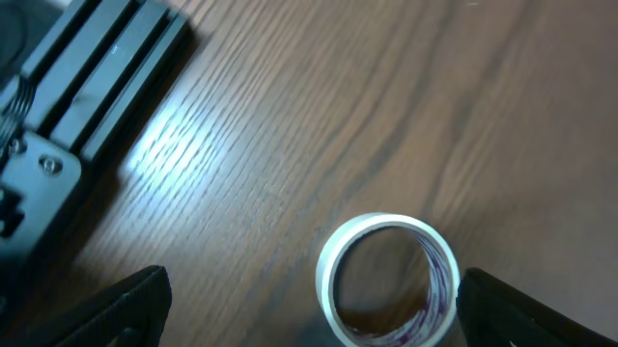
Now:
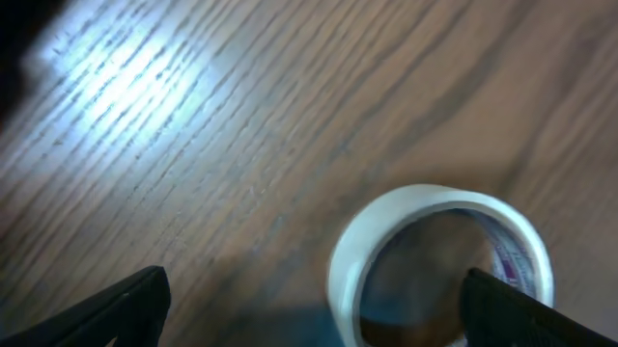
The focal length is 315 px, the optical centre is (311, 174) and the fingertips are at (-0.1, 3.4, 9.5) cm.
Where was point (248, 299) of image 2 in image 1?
[264, 304]
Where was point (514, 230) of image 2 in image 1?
[429, 240]
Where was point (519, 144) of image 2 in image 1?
[431, 179]
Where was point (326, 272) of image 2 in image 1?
[314, 280]
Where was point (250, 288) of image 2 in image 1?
[264, 296]
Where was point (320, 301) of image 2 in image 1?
[312, 300]
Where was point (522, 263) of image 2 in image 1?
[441, 262]
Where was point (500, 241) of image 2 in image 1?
[427, 248]
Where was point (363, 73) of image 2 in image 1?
[320, 149]
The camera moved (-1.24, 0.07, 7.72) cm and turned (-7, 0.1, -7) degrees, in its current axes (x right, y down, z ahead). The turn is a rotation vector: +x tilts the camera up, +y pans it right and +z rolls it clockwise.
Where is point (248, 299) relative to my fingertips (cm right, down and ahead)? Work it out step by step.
Same point in image 1: (264, 304)
Lens distortion: small
With the camera's turn undone = (264, 304) rotated by (7, -0.1, 7) degrees = (253, 255)
Shift in y = 255 − 299 = -44 px
Pixels from centre = 255 − 174 = 81 px
Depth = (focal length × move down − pixels from centre × move ahead) ÷ shift = (315 × 0.07 − 81 × 7.72) ÷ (-44) = (22.05 − 625.32) ÷ (-44) = -603.27 ÷ (-44) = 13.7 cm
Right of the camera = (x − centre x) × depth ÷ focal length = (248 − 311) × 13.7 ÷ 315 = -2.7 cm
Down from the camera = (y − centre y) × depth ÷ focal length = (299 − 174) × 13.7 ÷ 315 = 5.4 cm
Offset = (right, down, depth) − fingertips = (-2.7, 5.4, 13.7) − (-0.1, 3.4, 9.5) = (-2.6, 2.0, 4.2) cm
Is that point where the fingertips would close? no
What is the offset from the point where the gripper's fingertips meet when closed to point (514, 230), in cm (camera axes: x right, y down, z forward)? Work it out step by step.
Same point in image 1: (429, 240)
Lens distortion: small
With the camera's turn undone = (429, 240) rotated by (7, -0.1, 7) degrees = (420, 214)
Shift in x = 420 − 514 = -94 px
Pixels from centre = 420 − 311 = 109 px
Depth = (focal length × move right − pixels from centre × move ahead) ÷ shift = (315 × (-1.24) − 109 × 7.72) ÷ (-94) = (-390.6 − 841.48) ÷ (-94) = -1232.08 ÷ (-94) = 13.1 cm
Right of the camera = (x − centre x) × depth ÷ focal length = (514 − 311) × 13.1 ÷ 315 = 8.4 cm
Down from the camera = (y − centre y) × depth ÷ focal length = (230 − 174) × 13.1 ÷ 315 = 2.3 cm
Offset = (right, down, depth) − fingertips = (8.4, 2.3, 13.1) − (-0.1, 3.4, 9.5) = (8.5, -1.1, 3.6) cm
Is that point where the fingertips would close? no
